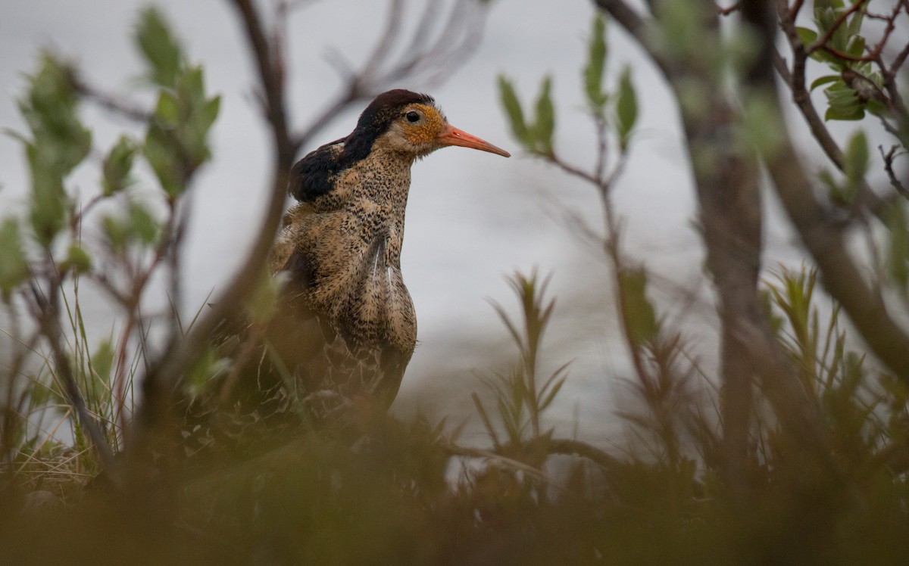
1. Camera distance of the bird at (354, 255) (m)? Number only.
0.766
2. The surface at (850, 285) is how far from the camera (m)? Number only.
0.494
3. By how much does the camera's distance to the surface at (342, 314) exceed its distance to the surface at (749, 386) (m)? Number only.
0.236
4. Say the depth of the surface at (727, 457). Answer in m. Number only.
0.486
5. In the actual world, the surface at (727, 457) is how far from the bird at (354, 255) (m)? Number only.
0.326
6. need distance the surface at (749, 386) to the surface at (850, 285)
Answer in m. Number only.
0.054
